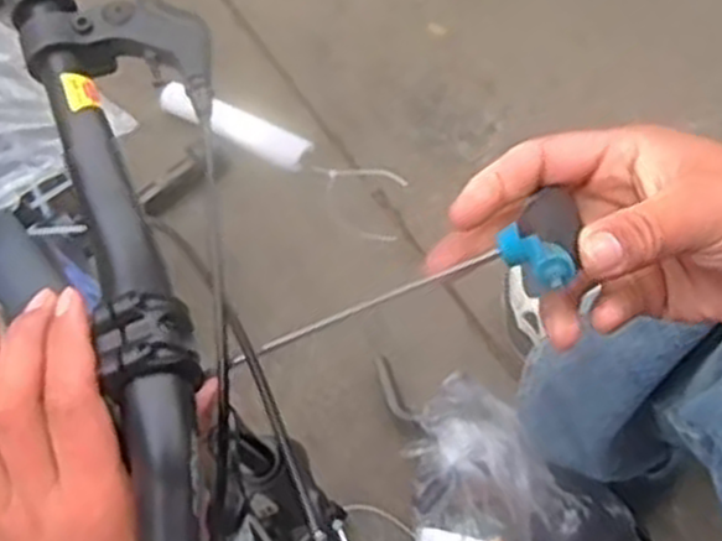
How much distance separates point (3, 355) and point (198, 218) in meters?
0.724

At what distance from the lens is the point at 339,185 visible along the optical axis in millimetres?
1165

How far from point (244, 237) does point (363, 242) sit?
0.446ft

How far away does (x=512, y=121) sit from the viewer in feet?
3.817

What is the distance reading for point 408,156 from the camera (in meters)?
1.171

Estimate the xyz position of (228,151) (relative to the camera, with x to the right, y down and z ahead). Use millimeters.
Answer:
(-150, -134, 1163)

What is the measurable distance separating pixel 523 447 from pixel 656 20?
63.5cm

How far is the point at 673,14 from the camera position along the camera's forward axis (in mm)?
1255

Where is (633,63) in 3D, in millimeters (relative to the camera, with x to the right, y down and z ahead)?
(331, -248, 1211)

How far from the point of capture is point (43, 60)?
48.8 cm

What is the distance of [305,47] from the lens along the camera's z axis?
1263 mm

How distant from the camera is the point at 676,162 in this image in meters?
0.414

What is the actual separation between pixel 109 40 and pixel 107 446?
0.200 m

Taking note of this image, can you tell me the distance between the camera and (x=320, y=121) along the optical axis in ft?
3.961

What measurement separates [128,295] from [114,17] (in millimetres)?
146

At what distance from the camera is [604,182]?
1.412 feet

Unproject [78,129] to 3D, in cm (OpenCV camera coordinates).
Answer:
(-13.0, -6.4, 47.5)

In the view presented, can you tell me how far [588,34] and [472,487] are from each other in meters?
0.635
